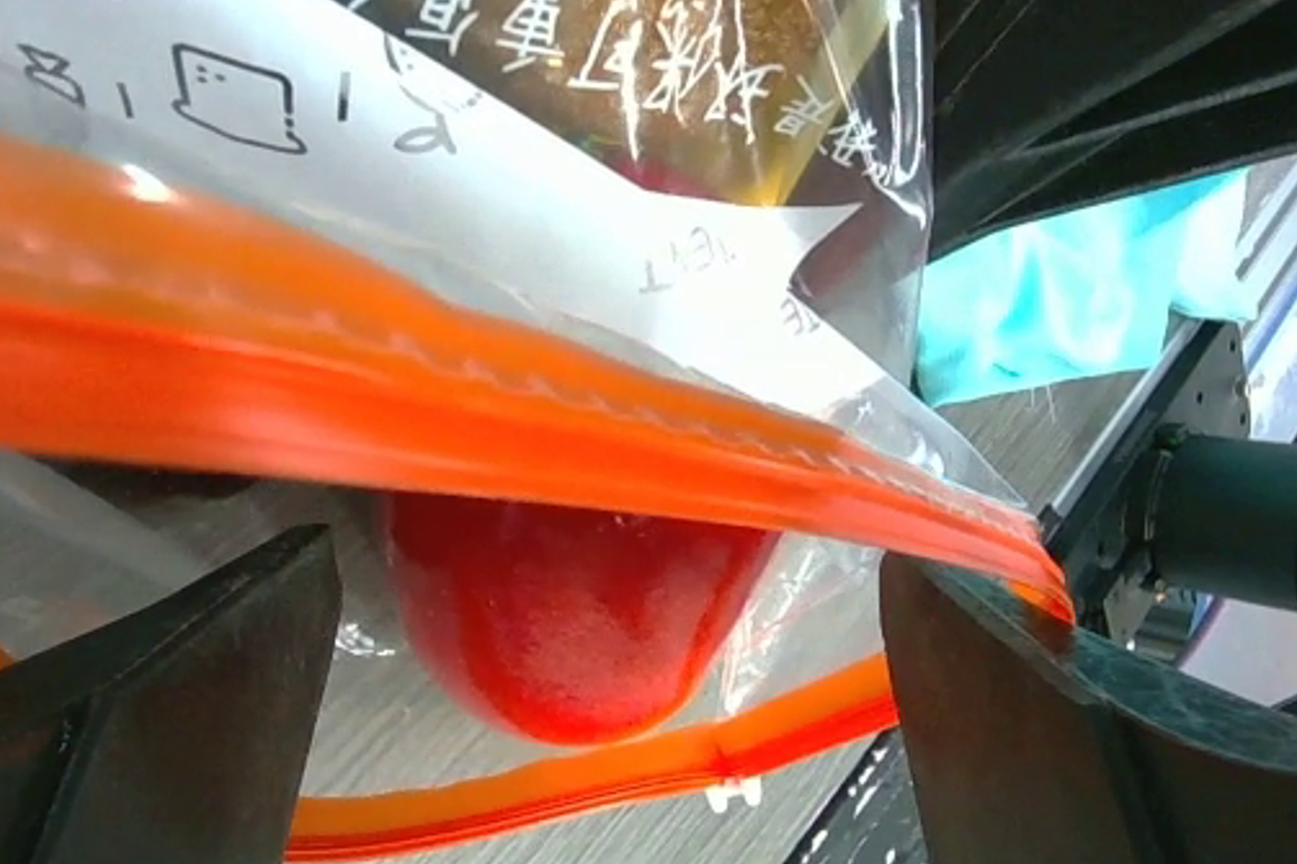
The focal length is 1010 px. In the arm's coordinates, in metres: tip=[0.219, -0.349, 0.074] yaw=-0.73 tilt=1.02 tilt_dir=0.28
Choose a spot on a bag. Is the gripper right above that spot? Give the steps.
Bag: at (45, 328)
Going straight down, the gripper lands at: (402, 506)
Error right in the picture ~ -0.084 m
Error up in the picture ~ 0.029 m
Picture right, in the arm's axes = (cos(yaw), sin(yaw)) = (cos(-0.73), sin(-0.73)) = (0.745, -0.667)
Picture up, in the arm's axes = (-sin(yaw), cos(yaw)) = (0.667, 0.745)
Move = error right * picture right + error up * picture up = -0.084 * (0.745, -0.667) + 0.029 * (0.667, 0.745) = (-0.043, 0.078) m
New position = tip + move = (0.219, -0.349) + (-0.043, 0.078) = (0.176, -0.271) m
Distance to move = sqrt((-0.043)**2 + 0.078**2) = 0.089 m
Lined up (within 0.02 m)? 0.089 >= 0.02, so no
